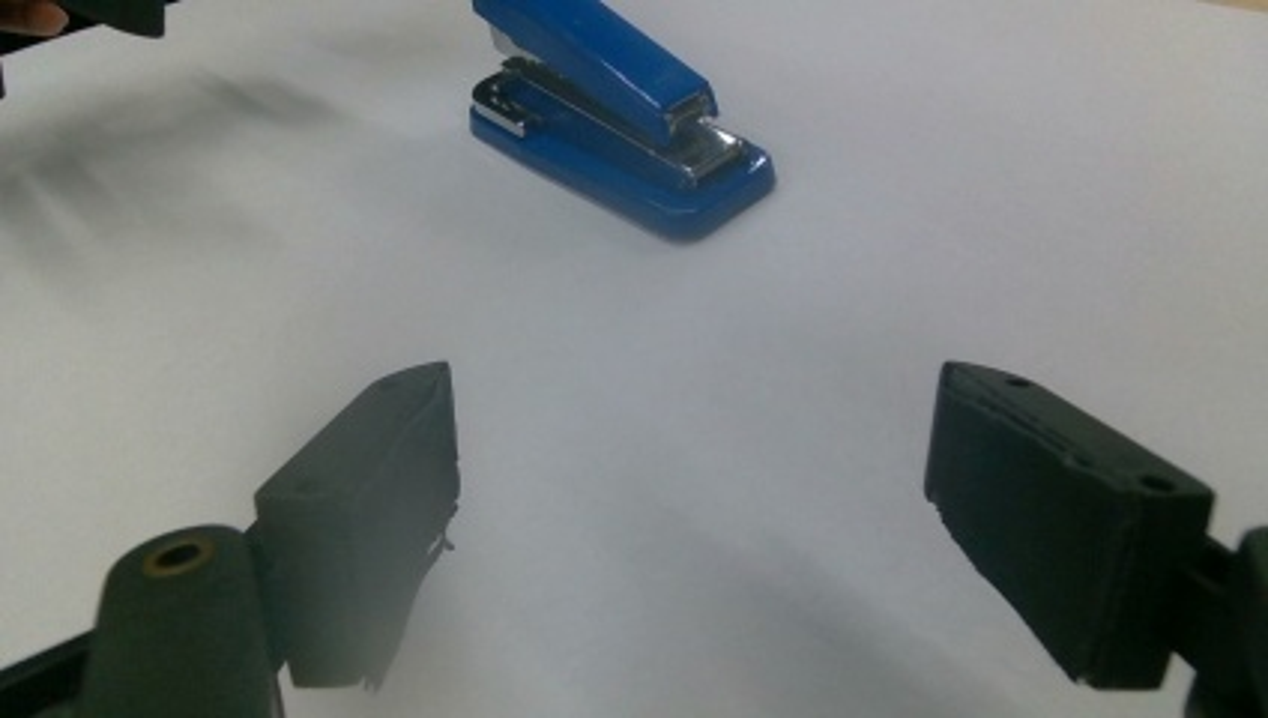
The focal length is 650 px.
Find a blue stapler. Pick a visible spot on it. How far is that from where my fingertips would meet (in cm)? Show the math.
Where the fingertips would meet: at (684, 396), depth ≈ 11.2 cm
Blue stapler: at (596, 109), depth ≈ 22.9 cm
Forward = object depth − fingertip depth = 22.9 − 11.2 = 11.7 cm
Right of the fingertips ≈ -2.2 cm
Down from the fingertips ≈ -9.5 cm
Total distance = √(forward² + right² + down²) = √(11.7² + (-2.2)² + (-9.5)²) = 15.2 cm
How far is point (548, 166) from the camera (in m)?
0.239
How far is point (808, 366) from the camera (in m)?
0.172
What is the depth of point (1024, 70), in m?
0.256
